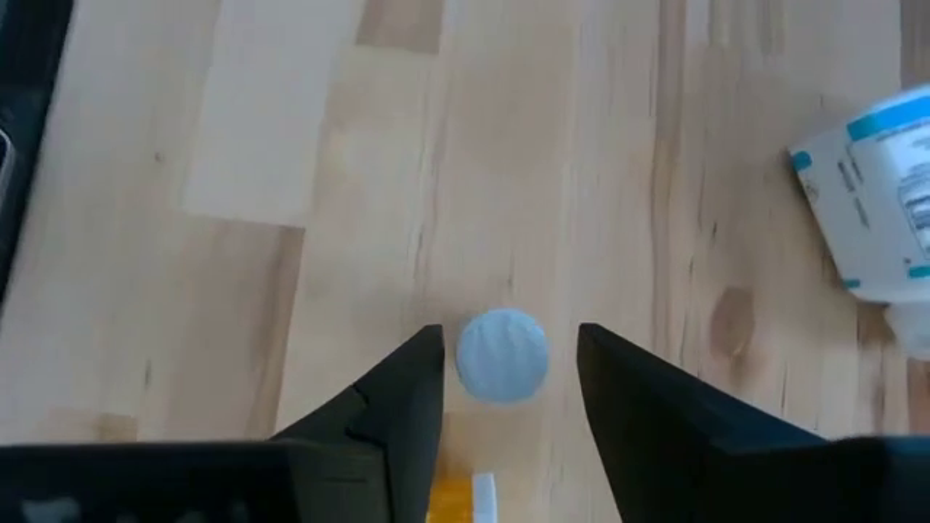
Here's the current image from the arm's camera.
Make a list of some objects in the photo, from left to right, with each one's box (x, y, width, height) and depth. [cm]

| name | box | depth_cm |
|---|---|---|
| black electronic device | [0, 0, 73, 296] | 16.1 |
| white plastic bottle | [790, 86, 140, 273] | 14.9 |

